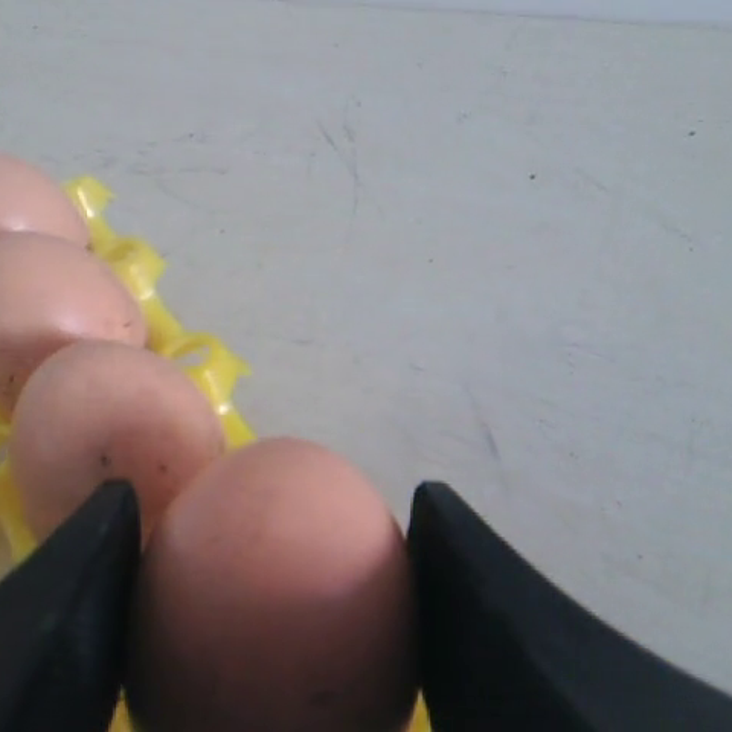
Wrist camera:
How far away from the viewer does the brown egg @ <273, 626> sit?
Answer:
It's roughly 3.5 inches from the lens.
